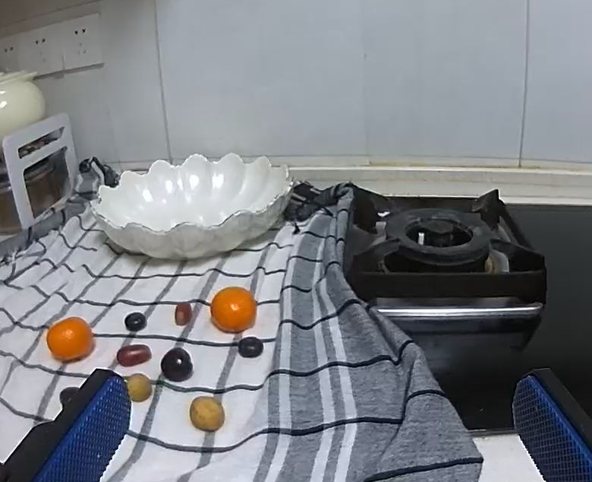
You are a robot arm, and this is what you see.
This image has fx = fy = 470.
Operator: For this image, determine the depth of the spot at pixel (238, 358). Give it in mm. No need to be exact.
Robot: The spot at pixel (238, 358) sits about 403mm away.
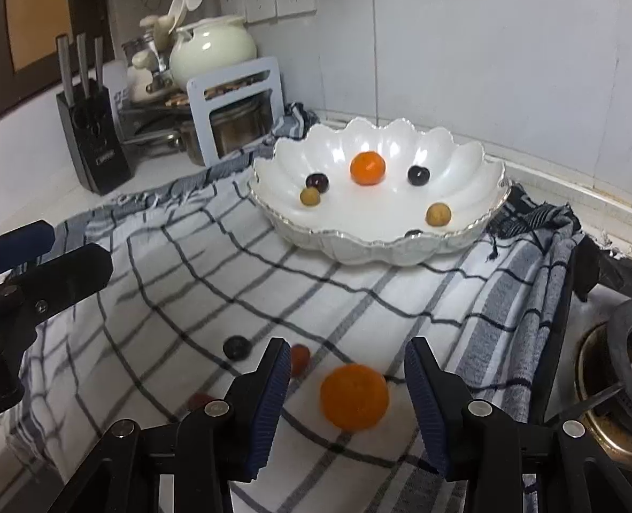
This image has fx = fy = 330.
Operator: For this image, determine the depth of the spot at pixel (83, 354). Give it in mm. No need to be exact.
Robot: The spot at pixel (83, 354) sits about 262mm away.
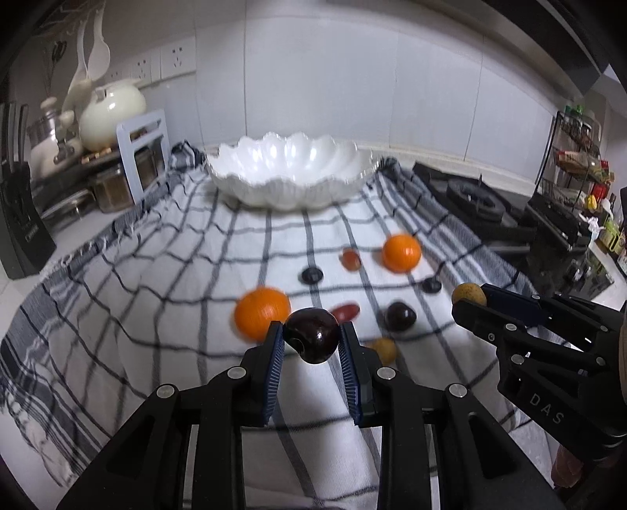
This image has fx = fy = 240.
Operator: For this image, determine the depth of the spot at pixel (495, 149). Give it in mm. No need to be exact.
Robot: The spot at pixel (495, 149) sits about 513mm away.
